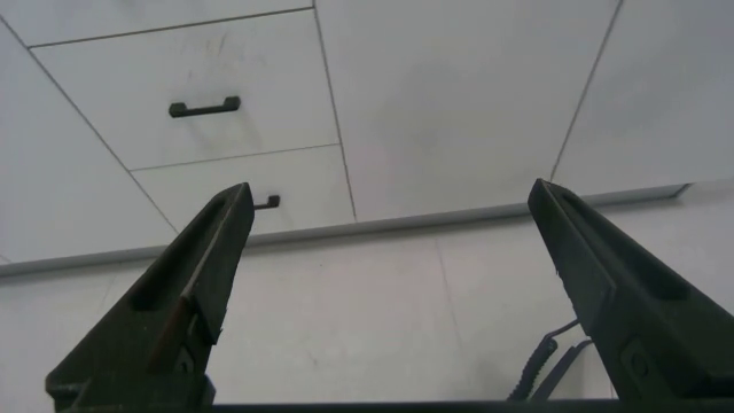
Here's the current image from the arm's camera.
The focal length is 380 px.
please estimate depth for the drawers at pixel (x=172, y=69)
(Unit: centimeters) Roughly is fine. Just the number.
51

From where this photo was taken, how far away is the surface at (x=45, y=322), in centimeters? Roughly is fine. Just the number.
82

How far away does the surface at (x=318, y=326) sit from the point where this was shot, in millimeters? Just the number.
768

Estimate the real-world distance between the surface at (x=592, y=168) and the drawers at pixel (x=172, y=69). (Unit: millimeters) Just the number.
737

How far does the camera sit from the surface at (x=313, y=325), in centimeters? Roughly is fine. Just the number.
77

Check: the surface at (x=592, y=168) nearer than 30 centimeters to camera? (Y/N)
N

